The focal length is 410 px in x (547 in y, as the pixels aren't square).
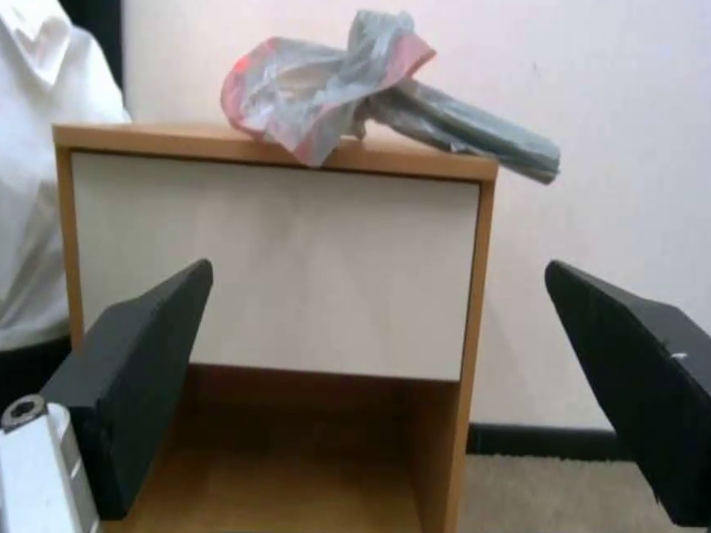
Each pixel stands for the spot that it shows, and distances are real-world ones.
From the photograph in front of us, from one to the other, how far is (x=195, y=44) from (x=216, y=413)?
0.472 m

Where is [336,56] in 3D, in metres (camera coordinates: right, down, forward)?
(-0.019, -0.148, 0.377)

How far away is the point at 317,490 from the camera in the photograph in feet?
1.925

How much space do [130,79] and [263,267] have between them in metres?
0.458

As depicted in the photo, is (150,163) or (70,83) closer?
(150,163)

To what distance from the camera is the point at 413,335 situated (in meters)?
0.388

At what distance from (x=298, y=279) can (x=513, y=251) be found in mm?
478

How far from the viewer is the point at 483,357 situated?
755 millimetres

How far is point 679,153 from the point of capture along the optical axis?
2.274 feet

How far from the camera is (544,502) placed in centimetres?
72.1

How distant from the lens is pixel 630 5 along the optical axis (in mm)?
648

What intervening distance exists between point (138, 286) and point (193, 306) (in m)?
0.306

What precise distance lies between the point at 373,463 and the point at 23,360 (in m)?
0.468

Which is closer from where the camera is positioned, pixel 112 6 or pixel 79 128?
pixel 79 128

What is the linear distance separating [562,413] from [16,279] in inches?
33.42

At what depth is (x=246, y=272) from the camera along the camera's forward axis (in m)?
0.369

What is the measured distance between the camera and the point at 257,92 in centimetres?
35.3

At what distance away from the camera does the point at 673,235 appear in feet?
2.359

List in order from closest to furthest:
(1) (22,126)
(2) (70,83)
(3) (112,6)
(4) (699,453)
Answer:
(4) (699,453)
(1) (22,126)
(2) (70,83)
(3) (112,6)

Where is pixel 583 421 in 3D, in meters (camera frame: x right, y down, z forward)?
(0.434, 0.221, 0.784)

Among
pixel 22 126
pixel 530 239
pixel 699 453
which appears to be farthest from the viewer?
pixel 530 239

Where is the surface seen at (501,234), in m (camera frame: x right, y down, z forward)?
(0.252, -0.042, 0.711)

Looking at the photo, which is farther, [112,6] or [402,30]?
[112,6]
